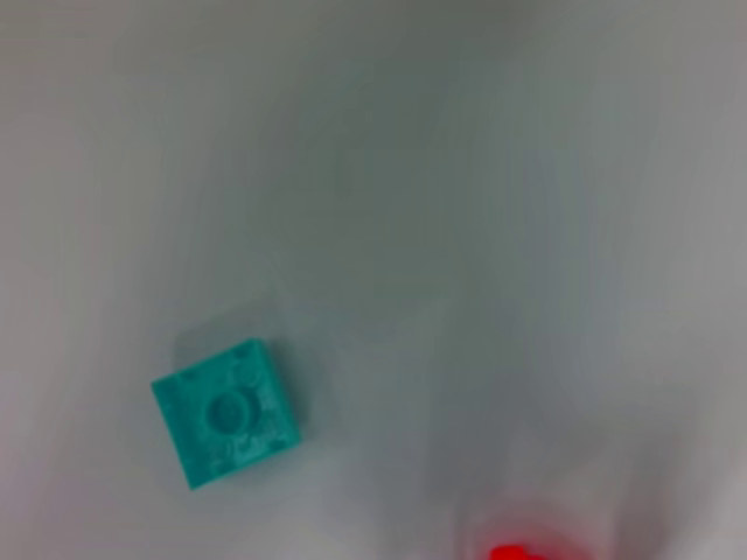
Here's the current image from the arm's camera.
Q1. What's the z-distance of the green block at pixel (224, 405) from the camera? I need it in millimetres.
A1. Roughly 199 mm.

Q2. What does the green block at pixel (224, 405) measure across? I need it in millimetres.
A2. Maybe 33 mm.

